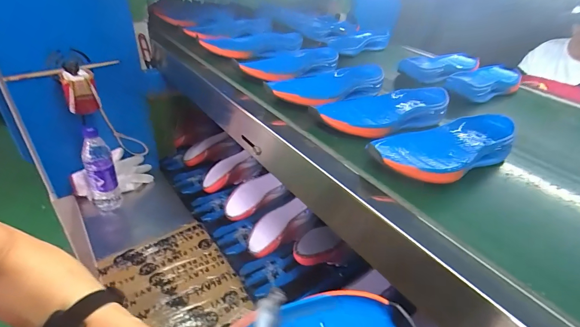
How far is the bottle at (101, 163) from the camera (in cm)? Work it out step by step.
Endpoints: (89, 126), (108, 211)
Physical size ≈ 21.5 cm
Size in the image = √((108 - 89)² + (211 - 126)²) = 87 px
Focal length ≈ 320 px
Distance = focal length × physical size / size in the image = 320 × 21.5 / 87 = 79.1 cm
